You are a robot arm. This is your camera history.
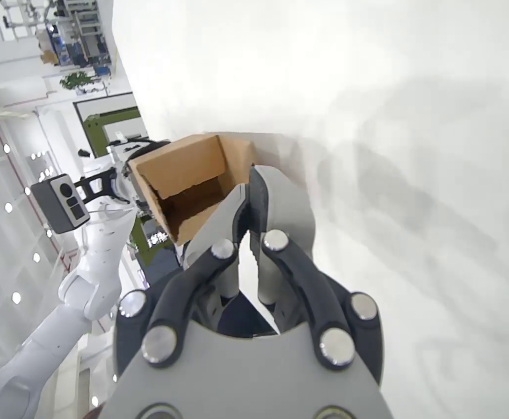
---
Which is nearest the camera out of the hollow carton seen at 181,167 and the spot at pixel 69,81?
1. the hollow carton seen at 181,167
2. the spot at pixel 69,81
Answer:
1. the hollow carton seen at 181,167
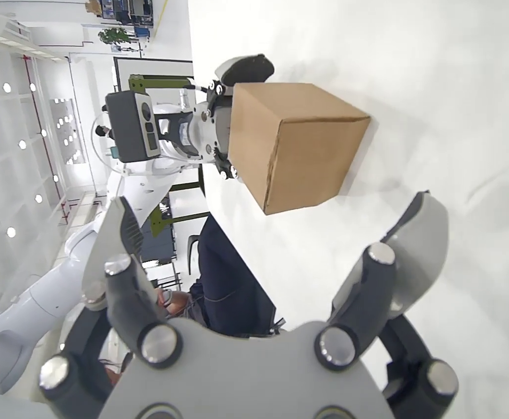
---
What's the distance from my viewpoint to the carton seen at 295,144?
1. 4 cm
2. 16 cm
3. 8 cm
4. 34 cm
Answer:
2. 16 cm
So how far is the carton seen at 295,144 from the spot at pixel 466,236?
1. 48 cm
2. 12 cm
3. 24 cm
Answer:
2. 12 cm
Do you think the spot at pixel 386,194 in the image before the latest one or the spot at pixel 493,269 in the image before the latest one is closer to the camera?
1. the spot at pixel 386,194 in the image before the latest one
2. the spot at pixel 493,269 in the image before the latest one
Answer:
2. the spot at pixel 493,269 in the image before the latest one
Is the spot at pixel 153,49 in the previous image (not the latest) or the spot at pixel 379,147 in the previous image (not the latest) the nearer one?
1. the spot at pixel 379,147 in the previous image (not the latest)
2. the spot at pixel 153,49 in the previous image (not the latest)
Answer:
1. the spot at pixel 379,147 in the previous image (not the latest)
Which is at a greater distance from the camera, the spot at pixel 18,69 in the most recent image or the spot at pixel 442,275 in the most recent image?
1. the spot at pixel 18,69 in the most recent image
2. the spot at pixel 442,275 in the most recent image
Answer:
1. the spot at pixel 18,69 in the most recent image
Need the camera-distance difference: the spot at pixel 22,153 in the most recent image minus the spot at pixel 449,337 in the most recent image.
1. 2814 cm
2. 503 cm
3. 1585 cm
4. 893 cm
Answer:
2. 503 cm
